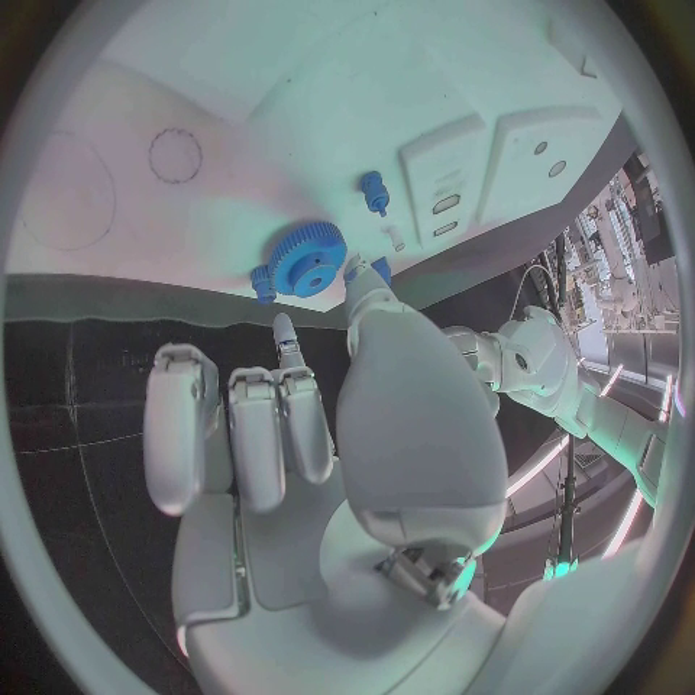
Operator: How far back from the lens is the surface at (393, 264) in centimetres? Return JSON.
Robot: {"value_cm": 22.5}
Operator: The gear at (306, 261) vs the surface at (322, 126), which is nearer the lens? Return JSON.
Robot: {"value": "surface at (322, 126)"}
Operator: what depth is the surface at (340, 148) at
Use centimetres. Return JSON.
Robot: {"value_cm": 7.9}
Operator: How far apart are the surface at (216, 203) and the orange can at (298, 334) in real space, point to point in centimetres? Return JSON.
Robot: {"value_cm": null}
